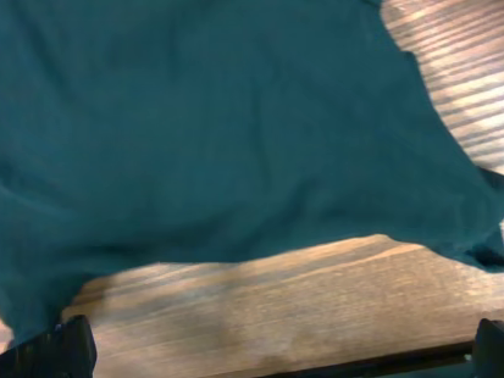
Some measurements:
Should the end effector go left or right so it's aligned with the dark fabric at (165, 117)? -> Left.
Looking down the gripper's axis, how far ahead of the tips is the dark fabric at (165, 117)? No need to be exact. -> Around 22 centimetres.
